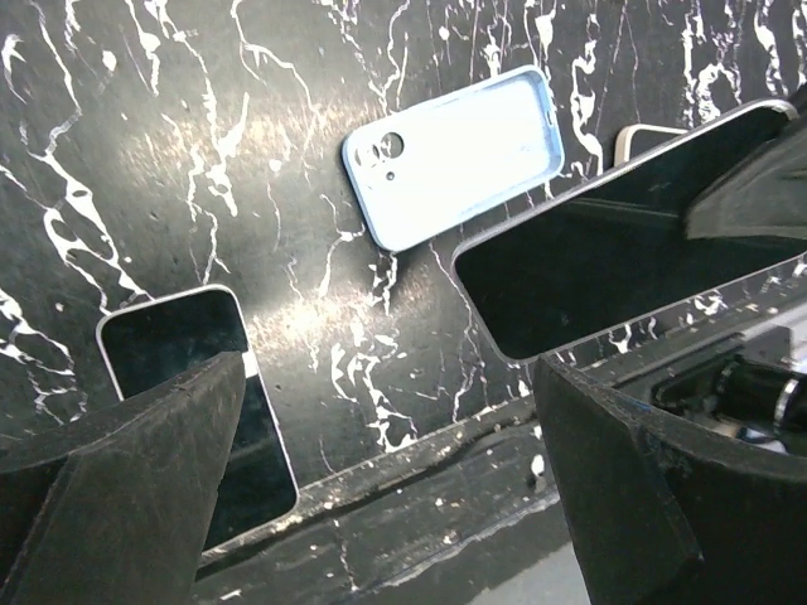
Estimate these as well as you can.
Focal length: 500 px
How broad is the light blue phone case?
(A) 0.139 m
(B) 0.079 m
(B)
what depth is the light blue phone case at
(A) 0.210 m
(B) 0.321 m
(B)
